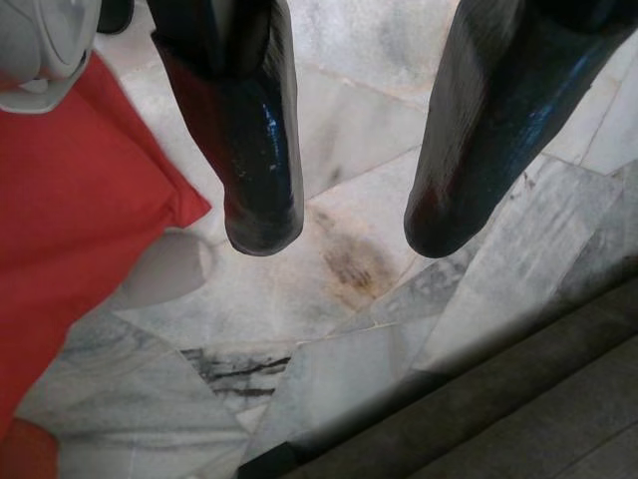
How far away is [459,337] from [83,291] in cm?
77.1

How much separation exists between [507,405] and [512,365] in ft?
0.28

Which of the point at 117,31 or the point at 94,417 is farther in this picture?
the point at 94,417

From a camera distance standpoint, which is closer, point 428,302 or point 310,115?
point 310,115

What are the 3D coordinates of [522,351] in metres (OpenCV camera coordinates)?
(0.423, 0.226, 0.820)

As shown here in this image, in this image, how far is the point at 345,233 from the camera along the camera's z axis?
69.5 centimetres

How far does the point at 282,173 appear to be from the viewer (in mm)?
66

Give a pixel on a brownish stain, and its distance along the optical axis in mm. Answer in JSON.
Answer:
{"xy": [349, 263], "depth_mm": 724}

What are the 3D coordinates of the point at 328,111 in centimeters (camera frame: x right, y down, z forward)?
(1.0, -20.2, 59.6)

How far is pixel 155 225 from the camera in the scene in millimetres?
487

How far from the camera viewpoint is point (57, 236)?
35.0 centimetres

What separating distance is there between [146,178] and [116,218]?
8.0cm

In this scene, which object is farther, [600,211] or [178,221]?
[600,211]

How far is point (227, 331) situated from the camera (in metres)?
0.70

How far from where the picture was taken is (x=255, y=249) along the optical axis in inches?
3.49

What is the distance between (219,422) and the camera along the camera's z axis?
30.78 inches

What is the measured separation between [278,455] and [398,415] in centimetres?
26.9

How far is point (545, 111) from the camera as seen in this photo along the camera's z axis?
0.05 metres
